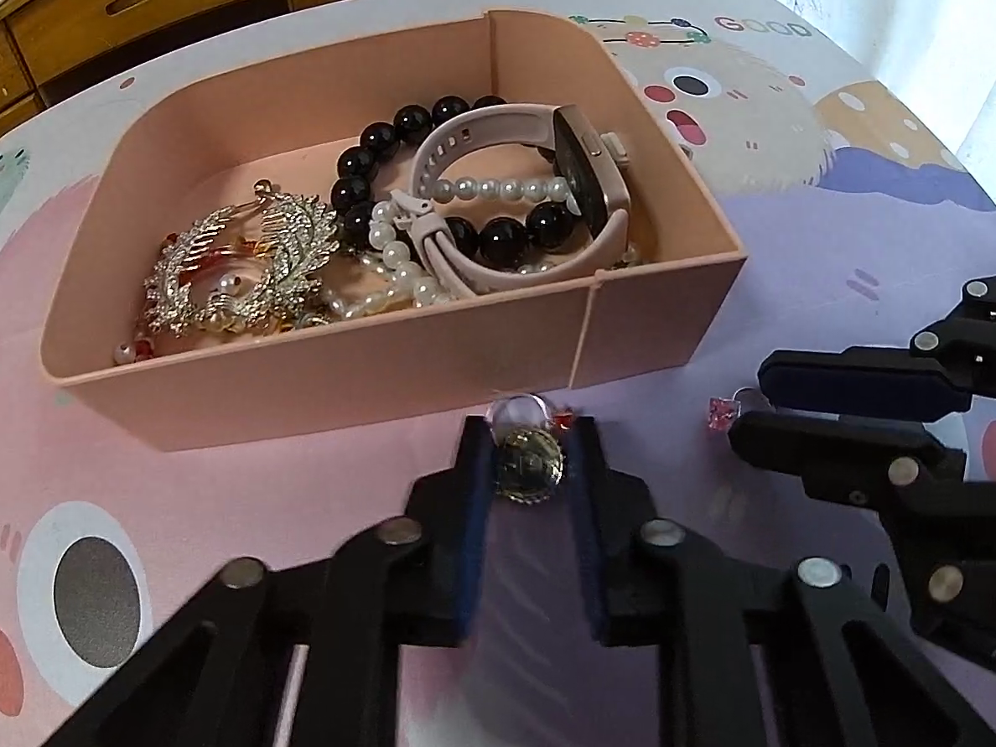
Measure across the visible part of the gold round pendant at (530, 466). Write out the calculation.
Real size ≈ 1.9 cm
Endpoints: (530, 427), (530, 504)
Size in pixels = 504 − 427 = 77 px
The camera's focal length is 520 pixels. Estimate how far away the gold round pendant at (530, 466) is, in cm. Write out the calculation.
Depth = focal length × real size / size in pixels = 520 × 1.9 / 77 = 12.8 cm
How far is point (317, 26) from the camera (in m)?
0.275
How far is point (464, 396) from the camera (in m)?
0.131
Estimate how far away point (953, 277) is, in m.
0.168
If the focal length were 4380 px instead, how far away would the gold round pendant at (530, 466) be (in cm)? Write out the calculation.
Depth = focal length × real size / size in pixels = 4380 × 1.9 / 77 = 108.1 cm
